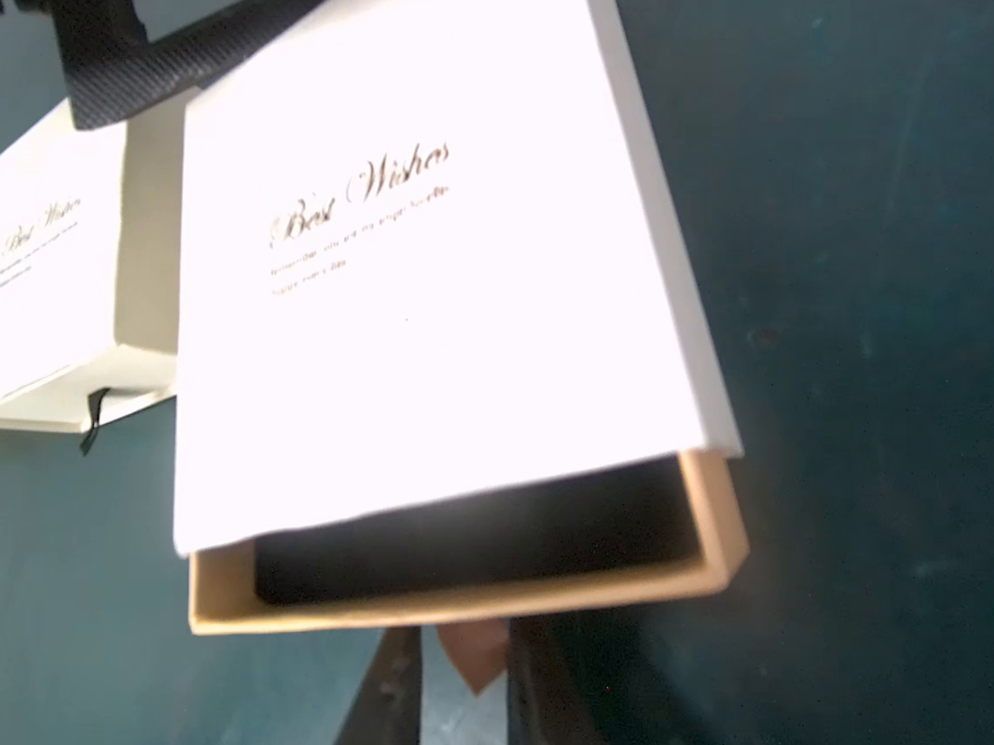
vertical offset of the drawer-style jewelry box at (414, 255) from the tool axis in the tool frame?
Up: 55 mm.

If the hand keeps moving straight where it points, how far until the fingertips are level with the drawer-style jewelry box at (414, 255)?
25 mm.

